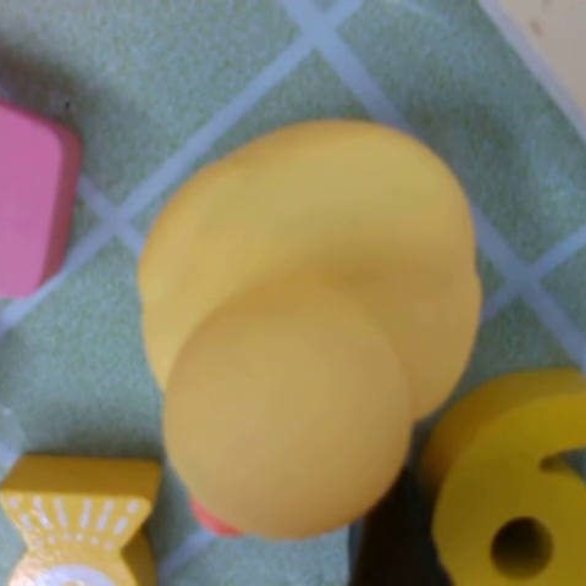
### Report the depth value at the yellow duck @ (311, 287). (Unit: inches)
3.4 in

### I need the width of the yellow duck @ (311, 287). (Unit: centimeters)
4.5 cm

